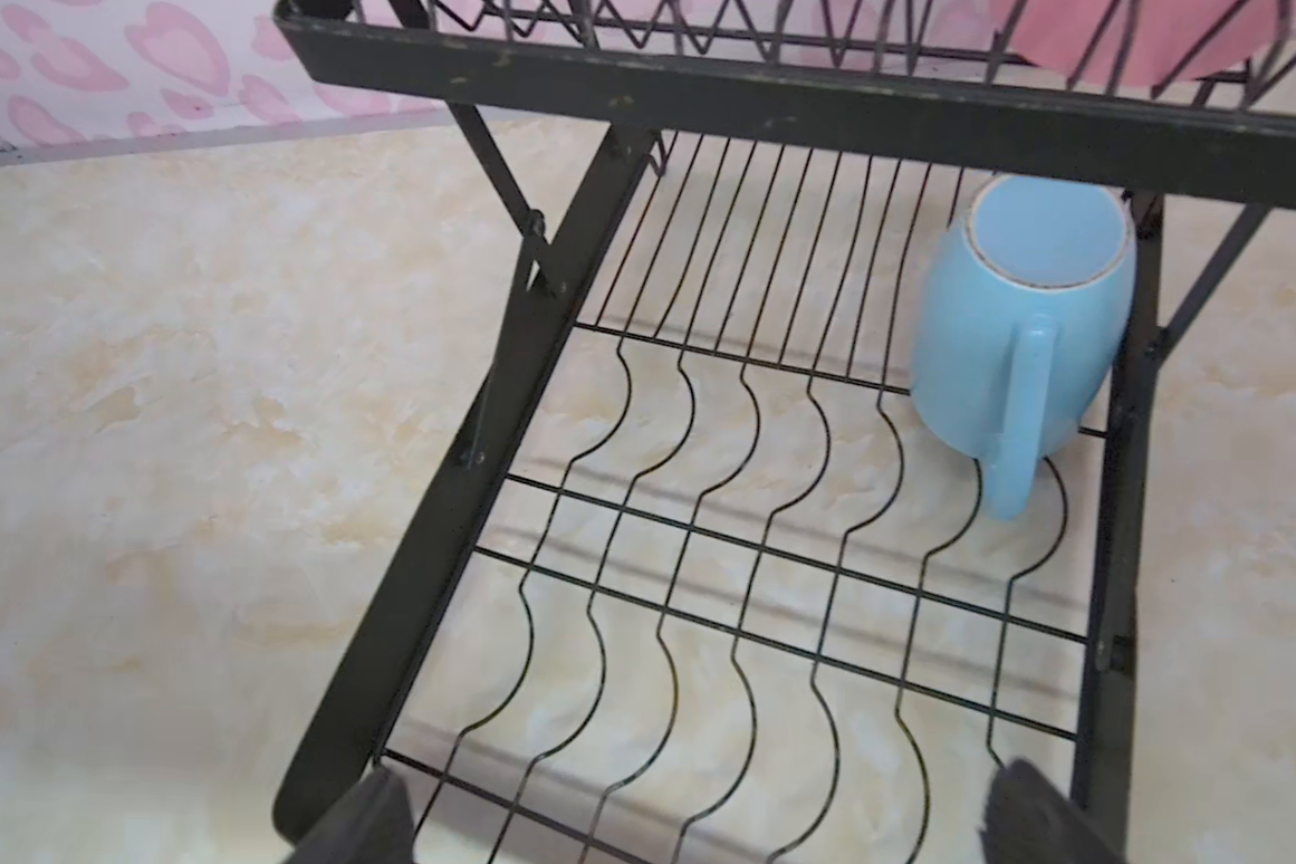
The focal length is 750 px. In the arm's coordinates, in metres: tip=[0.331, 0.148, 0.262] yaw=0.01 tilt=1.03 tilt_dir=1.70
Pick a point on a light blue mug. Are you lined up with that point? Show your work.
Light blue mug: pixel (1017, 336)
Spot straight below the gripper: (805, 858)
Gap right in the image ≈ 0.094 m
Gap up in the image ≈ 0.151 m
Image right, in the arm's axes = (cos(yaw), sin(yaw)) = (cos(0.01), sin(0.01)) = (1.000, 0.010)
Image up, in the arm's axes = (-sin(yaw), cos(yaw)) = (-0.010, 1.000)
Move = gap right × image right + gap up × image up = 0.094 × (1.000, 0.010) + 0.151 × (-0.010, 1.000) = (0.092, 0.152) m
New position = tip + move = (0.331, 0.148) + (0.092, 0.152) = (0.423, 0.300) m
Distance to move = √(0.092² + 0.152²) = 0.178 m
Lined up (within 0.02 m)? 0.178 ≥ 0.02, so no
